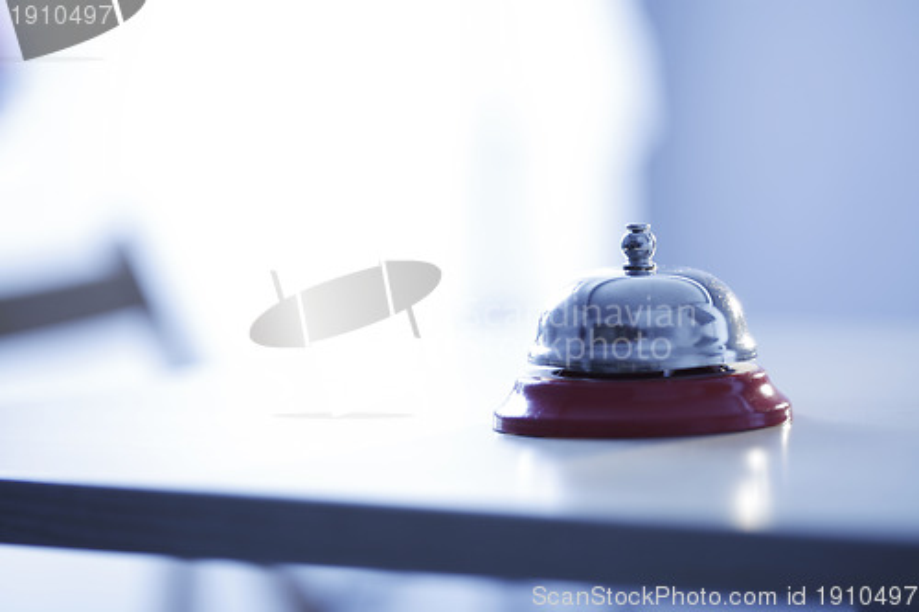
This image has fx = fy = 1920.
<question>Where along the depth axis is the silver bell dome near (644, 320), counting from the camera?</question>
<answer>55.4cm</answer>
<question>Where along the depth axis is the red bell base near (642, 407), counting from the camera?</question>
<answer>54.2cm</answer>
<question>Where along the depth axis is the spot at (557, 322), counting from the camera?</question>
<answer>57.1cm</answer>
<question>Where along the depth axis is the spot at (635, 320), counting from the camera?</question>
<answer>55.4cm</answer>
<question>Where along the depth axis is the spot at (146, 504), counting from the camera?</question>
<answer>47.4cm</answer>
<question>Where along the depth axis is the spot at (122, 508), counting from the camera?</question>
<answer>47.7cm</answer>
